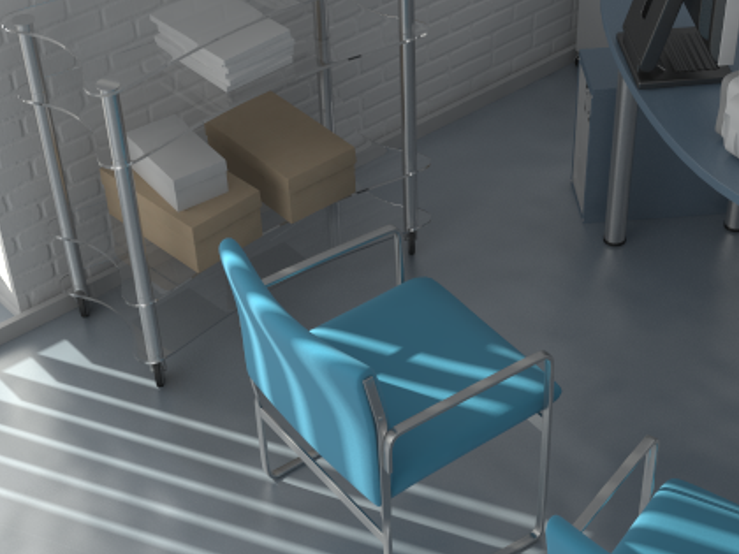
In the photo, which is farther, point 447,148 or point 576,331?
point 447,148

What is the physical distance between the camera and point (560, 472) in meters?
3.54

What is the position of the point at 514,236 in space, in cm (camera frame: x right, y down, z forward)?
(39, -11, 423)

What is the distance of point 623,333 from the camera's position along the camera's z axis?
3910 millimetres

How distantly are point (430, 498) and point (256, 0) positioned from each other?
1169 mm

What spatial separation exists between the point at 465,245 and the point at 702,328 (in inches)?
27.1

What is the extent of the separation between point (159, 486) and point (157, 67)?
935 mm

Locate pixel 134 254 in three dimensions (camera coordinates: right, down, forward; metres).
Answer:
(-0.52, -0.05, 3.54)

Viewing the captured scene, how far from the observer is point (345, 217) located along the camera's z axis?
4.13m

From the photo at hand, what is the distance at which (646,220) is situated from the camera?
14.0ft

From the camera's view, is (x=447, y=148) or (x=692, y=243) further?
(x=447, y=148)

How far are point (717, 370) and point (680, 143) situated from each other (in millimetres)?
796

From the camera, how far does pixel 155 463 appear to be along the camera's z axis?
3607 mm

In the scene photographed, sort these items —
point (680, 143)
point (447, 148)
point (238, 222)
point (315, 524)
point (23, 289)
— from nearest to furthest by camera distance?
point (680, 143)
point (315, 524)
point (238, 222)
point (23, 289)
point (447, 148)

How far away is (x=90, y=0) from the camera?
3.55 meters

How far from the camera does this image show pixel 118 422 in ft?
12.2

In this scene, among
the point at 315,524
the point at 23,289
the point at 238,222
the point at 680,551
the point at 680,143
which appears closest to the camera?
the point at 680,551

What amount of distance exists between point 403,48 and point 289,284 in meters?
0.71

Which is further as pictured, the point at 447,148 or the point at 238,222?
the point at 447,148

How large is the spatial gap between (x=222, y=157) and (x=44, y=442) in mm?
785

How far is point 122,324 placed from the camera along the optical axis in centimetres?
400

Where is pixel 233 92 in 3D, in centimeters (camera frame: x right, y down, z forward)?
(-30, -41, 357)

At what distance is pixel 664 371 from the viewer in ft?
12.4
